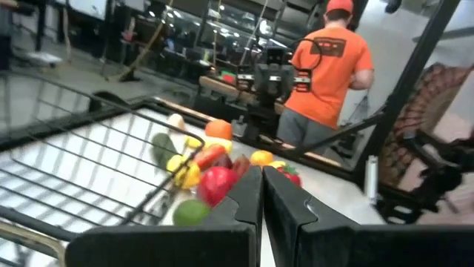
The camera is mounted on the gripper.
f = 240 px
How far is the lime from where the fingertips are? roughly 0.228 metres
I need to know whether the red pepper located at <206, 156> is less than 0.7 metres from the hand's fingertips. (Y/N) Y
fingertips—the red tomato located at <219, 177> distance? roughly 0.273 metres
